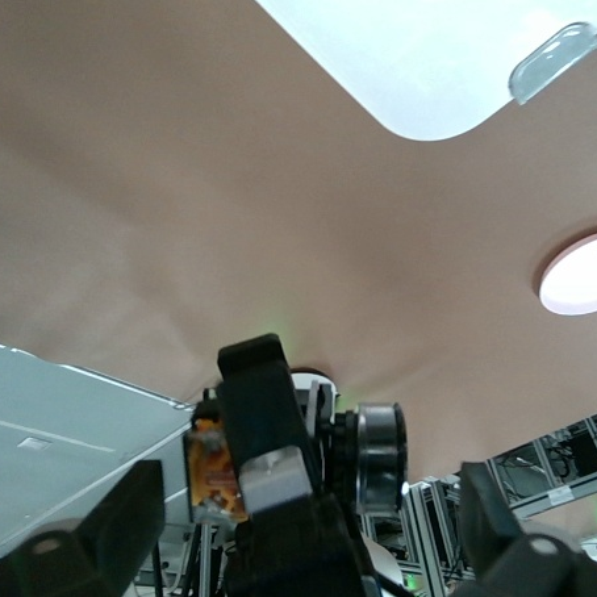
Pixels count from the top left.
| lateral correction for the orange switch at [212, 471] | left |
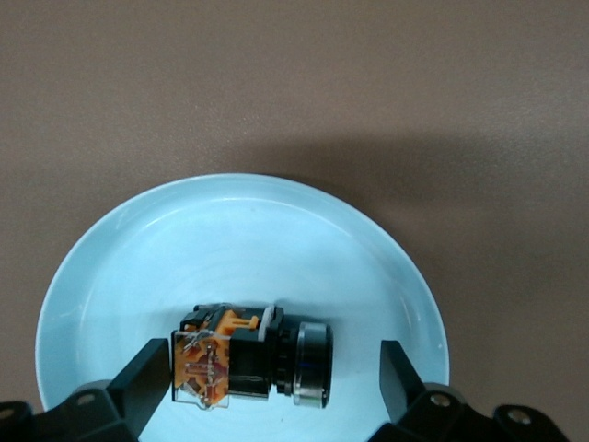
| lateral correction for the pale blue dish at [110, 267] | left |
